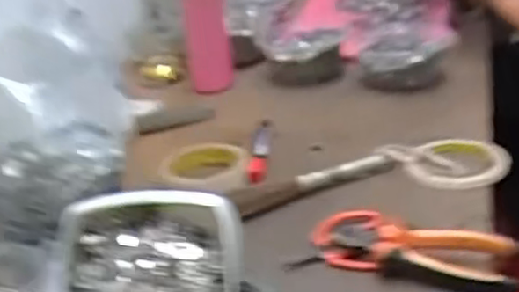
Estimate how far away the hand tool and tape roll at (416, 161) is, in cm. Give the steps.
Edges: (226, 193), (509, 155)
Real size ~ 29.5 cm
Size in pixels = sqrt((509 - 226)**2 + (193 - 155)**2) = 286 px
Focal length ~ 690 px
Depth = focal length * real size / size in pixels = 690 * 29.5 / 286 = 71.2 cm
